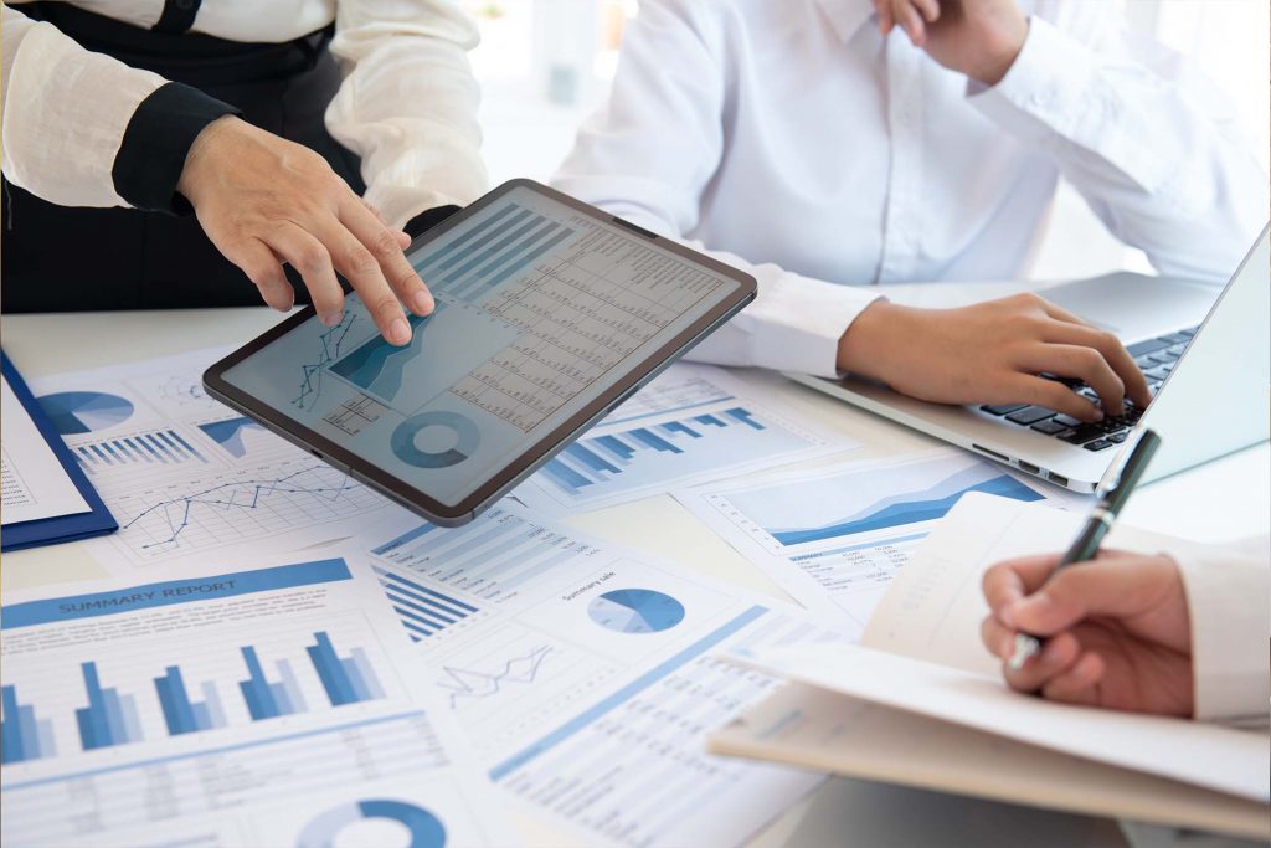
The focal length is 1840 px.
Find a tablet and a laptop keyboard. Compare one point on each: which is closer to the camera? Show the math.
Tablet: at (485, 351), depth ~ 98.8 cm
Laptop keyboard: at (1110, 426), depth ~ 110.0 cm
Comparison: 98.8 < 110.0
Answer: tablet
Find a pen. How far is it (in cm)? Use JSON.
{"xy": [1096, 527], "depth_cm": 80.2}
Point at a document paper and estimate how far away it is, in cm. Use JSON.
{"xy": [847, 522], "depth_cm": 100.5}
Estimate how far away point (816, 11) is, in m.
1.414
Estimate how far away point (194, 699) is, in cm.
83.0
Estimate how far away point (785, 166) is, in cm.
144.1
